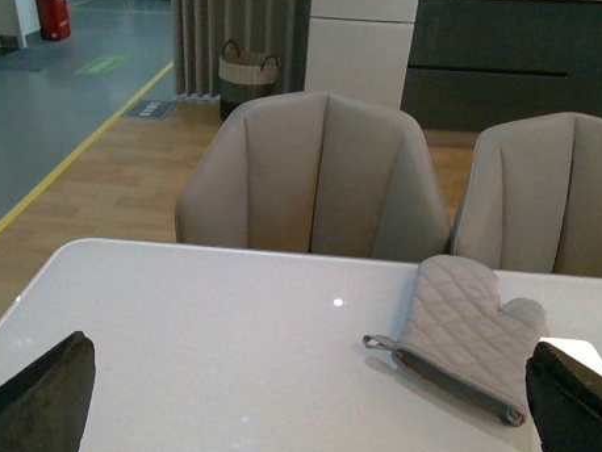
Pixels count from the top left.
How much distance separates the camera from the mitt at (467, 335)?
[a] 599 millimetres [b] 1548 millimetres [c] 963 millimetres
[a] 599 millimetres
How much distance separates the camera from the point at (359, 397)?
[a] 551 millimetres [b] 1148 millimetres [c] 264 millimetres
[a] 551 millimetres
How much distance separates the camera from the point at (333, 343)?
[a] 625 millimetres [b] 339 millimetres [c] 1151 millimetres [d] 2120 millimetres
[a] 625 millimetres
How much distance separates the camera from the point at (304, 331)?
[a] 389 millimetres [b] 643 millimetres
[b] 643 millimetres
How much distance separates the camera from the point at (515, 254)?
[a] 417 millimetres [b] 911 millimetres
[b] 911 millimetres
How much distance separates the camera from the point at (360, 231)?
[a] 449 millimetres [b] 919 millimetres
[b] 919 millimetres
